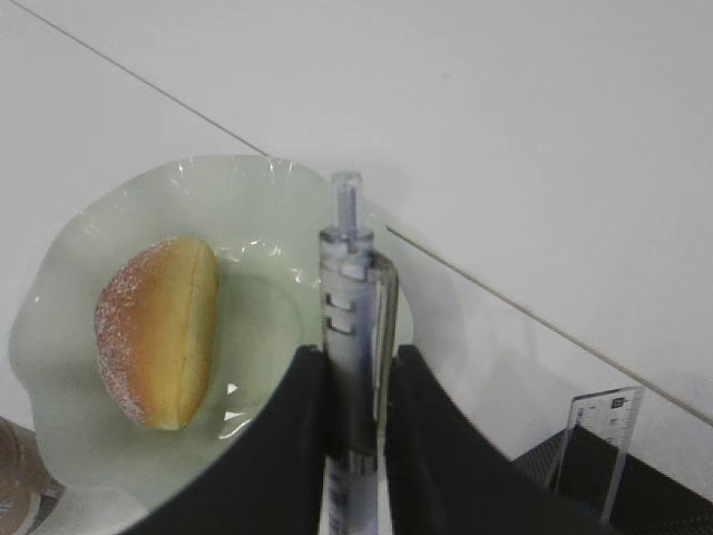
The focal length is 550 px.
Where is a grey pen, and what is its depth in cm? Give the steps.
Pixel: (360, 281)
Endpoints: (326, 354), (391, 352)
Size in pixels = √((391 - 326)² + (354 - 352)²) = 65 px
Physical size ≈ 1.3 cm
Depth = focal length · physical size / size in pixels = 550 · 1.3 / 65 = 11.0 cm
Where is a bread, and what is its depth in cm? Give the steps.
Pixel: (154, 317)
Endpoints: (148, 426), (160, 242)
Size in pixels = √((160 - 148)² + (426 - 242)²) = 184 px
Physical size ≈ 10.6 cm
Depth = focal length · physical size / size in pixels = 550 · 10.6 / 184 = 31.7 cm
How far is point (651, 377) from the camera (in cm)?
35.3
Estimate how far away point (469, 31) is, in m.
0.515
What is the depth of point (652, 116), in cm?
46.4
